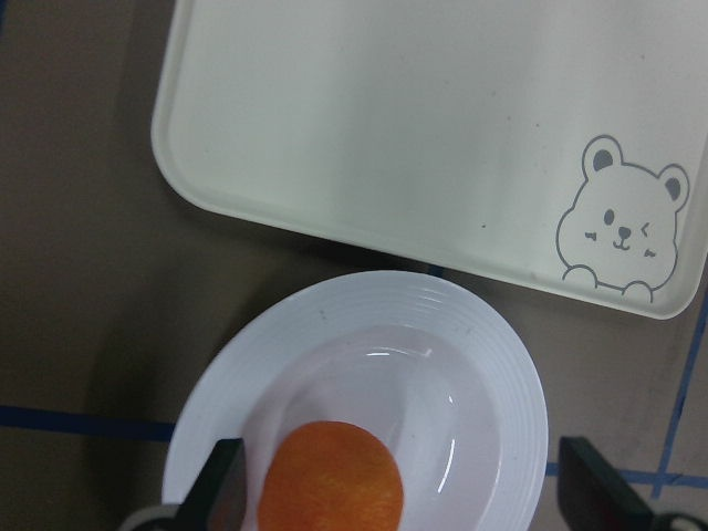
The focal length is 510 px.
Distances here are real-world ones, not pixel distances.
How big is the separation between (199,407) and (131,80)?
0.16 m

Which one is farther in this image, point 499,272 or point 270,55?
point 499,272

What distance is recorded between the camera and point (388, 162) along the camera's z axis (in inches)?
11.34

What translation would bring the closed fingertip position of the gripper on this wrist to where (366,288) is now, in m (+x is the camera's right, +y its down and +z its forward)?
(-0.007, -0.047, 0.100)

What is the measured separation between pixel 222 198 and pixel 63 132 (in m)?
0.08

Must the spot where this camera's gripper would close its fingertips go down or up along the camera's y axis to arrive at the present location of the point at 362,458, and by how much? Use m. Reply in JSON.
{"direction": "down", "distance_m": 0.031}

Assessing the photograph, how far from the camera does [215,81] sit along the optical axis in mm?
251

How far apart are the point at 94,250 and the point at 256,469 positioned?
137mm

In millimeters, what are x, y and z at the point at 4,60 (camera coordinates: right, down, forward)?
(-153, -90, 222)

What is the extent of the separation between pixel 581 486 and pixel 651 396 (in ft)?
1.02

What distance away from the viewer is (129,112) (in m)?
0.24

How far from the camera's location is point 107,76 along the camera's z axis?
23.7cm

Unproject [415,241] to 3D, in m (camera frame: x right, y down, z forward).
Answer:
(0.034, -0.015, 0.300)

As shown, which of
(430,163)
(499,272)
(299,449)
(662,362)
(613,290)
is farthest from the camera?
(662,362)

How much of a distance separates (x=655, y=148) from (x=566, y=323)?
13.8cm

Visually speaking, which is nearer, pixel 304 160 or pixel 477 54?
pixel 304 160

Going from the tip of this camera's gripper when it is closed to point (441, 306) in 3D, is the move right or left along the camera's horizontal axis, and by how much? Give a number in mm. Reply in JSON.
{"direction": "right", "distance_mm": 34}

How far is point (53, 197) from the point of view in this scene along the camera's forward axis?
0.24 meters

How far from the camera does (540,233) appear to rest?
33.2cm

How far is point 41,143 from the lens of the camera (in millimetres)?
231

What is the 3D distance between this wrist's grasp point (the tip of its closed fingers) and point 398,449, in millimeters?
157

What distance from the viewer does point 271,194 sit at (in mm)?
267

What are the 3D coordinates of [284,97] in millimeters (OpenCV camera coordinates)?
(-37, -87, 263)

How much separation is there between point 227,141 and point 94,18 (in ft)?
0.26

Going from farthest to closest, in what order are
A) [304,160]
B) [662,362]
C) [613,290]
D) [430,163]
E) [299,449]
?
[662,362] → [613,290] → [430,163] → [304,160] → [299,449]

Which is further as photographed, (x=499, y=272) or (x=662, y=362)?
(x=662, y=362)

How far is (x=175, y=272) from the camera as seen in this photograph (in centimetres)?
25.8
